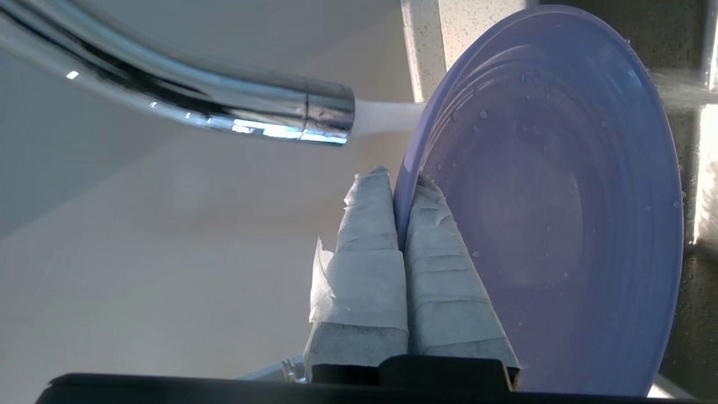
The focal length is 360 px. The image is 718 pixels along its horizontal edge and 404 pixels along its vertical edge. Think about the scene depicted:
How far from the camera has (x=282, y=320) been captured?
0.479m

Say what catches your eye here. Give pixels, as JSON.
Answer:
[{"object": "chrome faucet", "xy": [225, 106]}]

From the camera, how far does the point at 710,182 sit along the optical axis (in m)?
0.393

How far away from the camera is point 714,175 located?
390 mm
